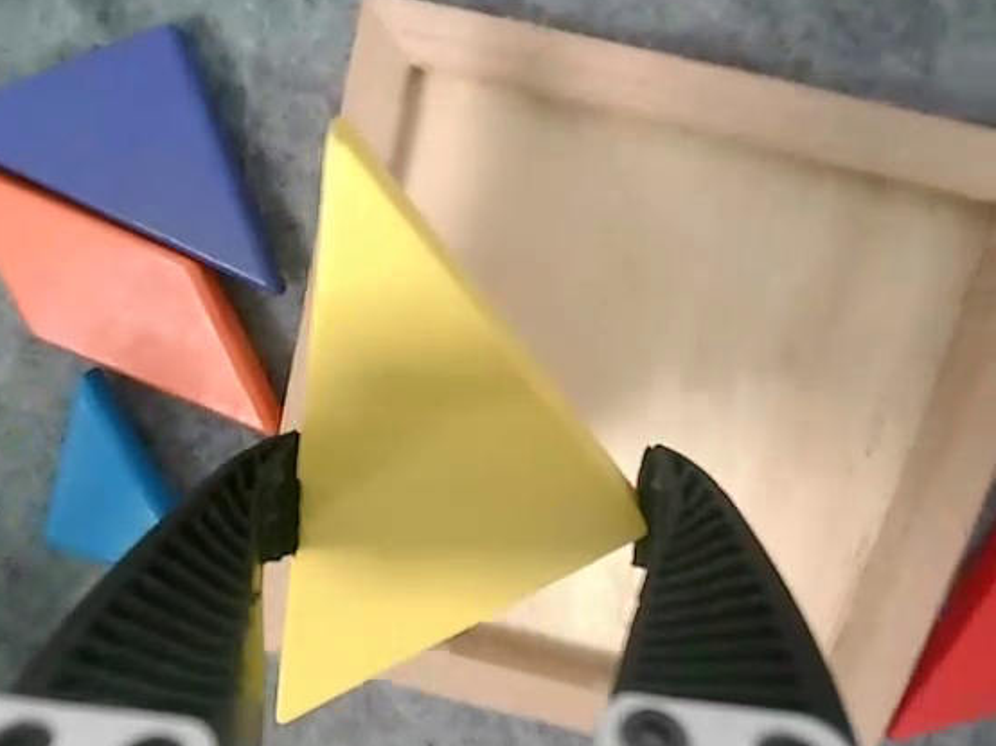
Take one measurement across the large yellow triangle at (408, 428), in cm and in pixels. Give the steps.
Actual span ≈ 4.1 cm
Endpoints: (301, 420), (598, 444)
Apparent span = sqrt((598 - 301)^2 + (444 - 420)^2) = 298 px
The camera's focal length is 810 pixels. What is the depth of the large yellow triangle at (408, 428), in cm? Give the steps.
Distance from the camera = focal length * actual span / apparent span = 810 * 4.1 / 298 = 11.1 cm
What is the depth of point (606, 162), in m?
0.139
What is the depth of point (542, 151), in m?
0.140
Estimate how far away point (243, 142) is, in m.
0.147
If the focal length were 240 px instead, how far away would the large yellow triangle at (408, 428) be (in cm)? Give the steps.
Distance from the camera = focal length * actual span / apparent span = 240 * 4.1 / 298 = 3.3 cm
